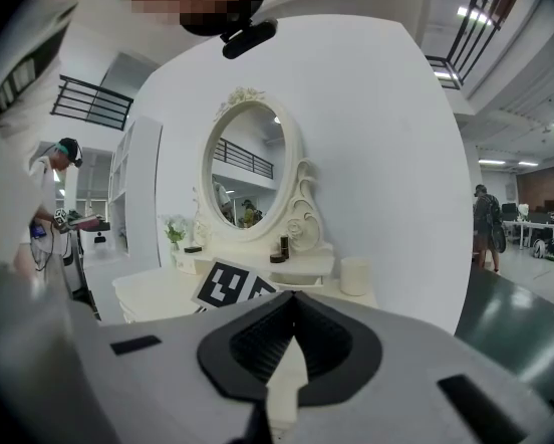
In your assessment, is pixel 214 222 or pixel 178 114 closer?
pixel 214 222

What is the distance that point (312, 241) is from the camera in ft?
1.584

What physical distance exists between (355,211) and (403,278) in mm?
301

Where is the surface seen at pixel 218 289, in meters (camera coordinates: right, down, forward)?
(-0.069, 0.079, 0.165)

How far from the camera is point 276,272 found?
1.335 feet

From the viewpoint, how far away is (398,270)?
0.413 m

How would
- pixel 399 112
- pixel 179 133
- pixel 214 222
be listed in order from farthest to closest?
pixel 179 133
pixel 214 222
pixel 399 112

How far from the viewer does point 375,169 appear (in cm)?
42.7

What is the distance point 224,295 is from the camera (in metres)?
0.160

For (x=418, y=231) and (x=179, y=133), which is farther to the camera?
(x=179, y=133)

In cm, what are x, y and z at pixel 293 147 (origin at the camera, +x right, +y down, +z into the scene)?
(5.3, -25.8, 48.4)

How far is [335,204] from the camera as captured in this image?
0.498m

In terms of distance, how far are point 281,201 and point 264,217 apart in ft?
0.299

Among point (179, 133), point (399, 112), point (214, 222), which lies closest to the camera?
point (399, 112)

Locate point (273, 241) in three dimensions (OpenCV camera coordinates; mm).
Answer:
(-13, 68, 523)

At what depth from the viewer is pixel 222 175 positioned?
2.337 feet

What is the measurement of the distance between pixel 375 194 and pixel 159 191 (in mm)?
1462

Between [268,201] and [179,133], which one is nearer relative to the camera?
[268,201]

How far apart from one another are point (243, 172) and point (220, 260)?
0.542 m

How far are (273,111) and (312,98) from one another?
16.4 cm

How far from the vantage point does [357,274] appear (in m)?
0.356

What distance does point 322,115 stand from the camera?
47.8cm

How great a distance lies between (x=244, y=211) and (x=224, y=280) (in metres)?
0.503
